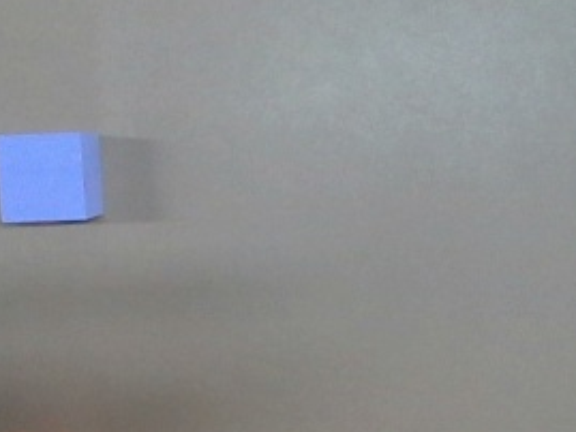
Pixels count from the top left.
- Give me the depth of the spot at column 281, row 191. Roughly is fine. Say it as you would aloud.
- Twenty-five inches
- Find the purple block and give the pixel.
- column 46, row 174
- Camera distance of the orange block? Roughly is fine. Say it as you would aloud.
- Can't see any orange block
- Are the camera and the spot at column 105, row 332 separated by more than 50 inches? Return a boolean.
- False
